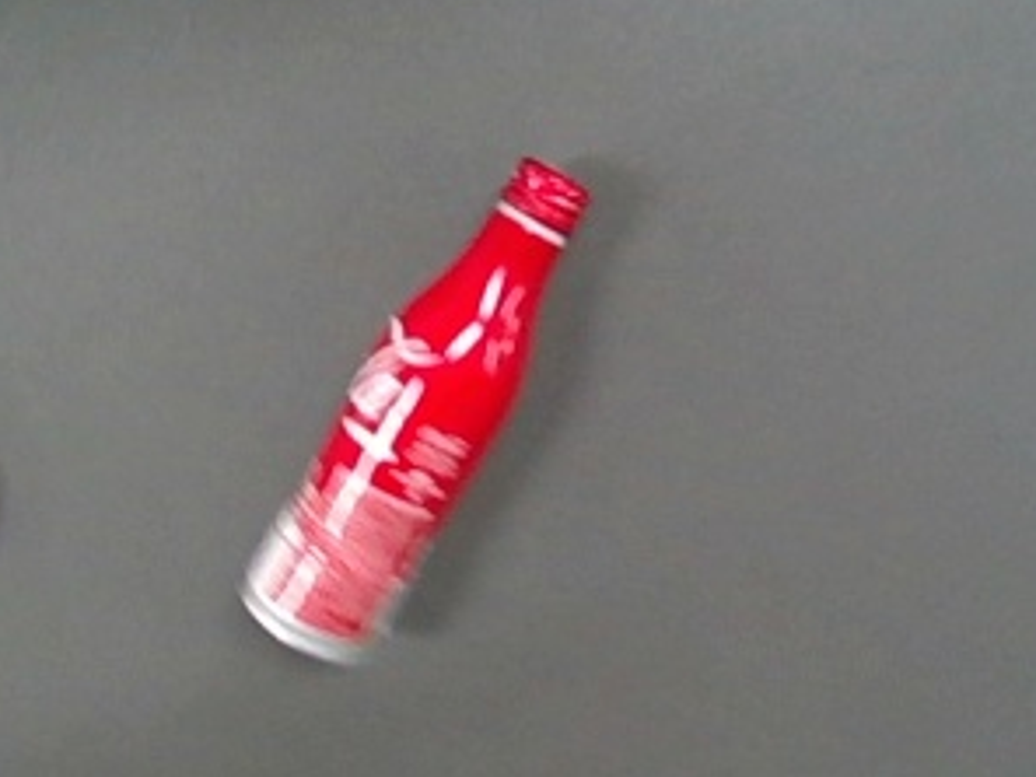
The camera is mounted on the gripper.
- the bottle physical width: 50 millimeters
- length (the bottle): 185 millimeters
